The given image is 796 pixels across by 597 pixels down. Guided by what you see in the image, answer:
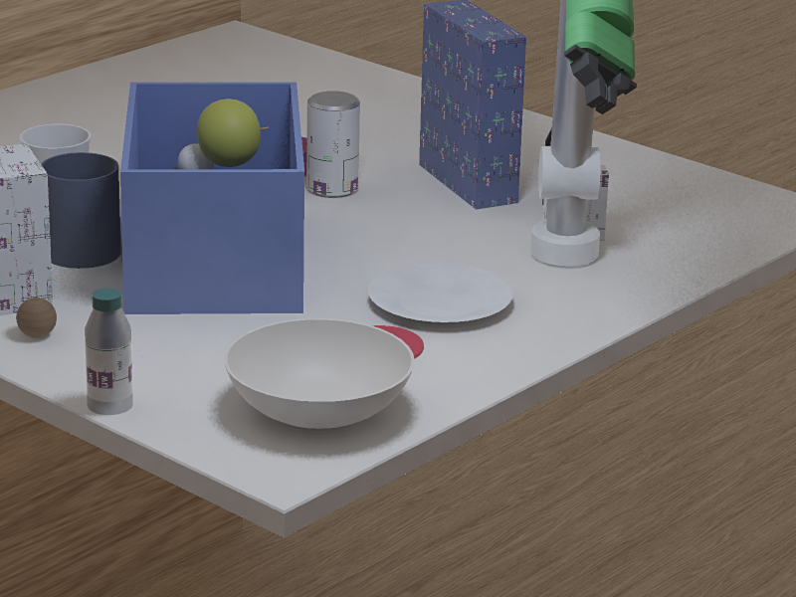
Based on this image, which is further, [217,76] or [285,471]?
[217,76]

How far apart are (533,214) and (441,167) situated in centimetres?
15.4

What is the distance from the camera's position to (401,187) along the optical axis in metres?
2.938

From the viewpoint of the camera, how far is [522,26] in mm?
6552

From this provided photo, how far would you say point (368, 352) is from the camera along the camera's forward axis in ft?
7.930

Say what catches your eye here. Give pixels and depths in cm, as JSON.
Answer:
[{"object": "bottle", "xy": [108, 354], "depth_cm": 231.7}, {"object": "bowl", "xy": [318, 370], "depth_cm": 242.2}]

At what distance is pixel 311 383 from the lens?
2410 millimetres

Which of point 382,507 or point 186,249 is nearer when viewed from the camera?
point 186,249

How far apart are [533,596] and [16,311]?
4.717 feet

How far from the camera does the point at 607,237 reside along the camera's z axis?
2805mm

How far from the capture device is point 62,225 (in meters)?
2.661

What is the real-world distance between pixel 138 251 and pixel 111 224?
0.511 ft

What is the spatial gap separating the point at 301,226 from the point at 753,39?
13.647 ft

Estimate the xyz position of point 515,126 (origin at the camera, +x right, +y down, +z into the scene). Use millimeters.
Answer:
(146, -213, 2852)

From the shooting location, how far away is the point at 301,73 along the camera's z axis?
333.9cm

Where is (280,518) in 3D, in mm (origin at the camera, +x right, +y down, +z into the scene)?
(-112, 209, 2180)

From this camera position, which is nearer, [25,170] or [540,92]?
[25,170]

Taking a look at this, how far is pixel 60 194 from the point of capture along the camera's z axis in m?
2.646
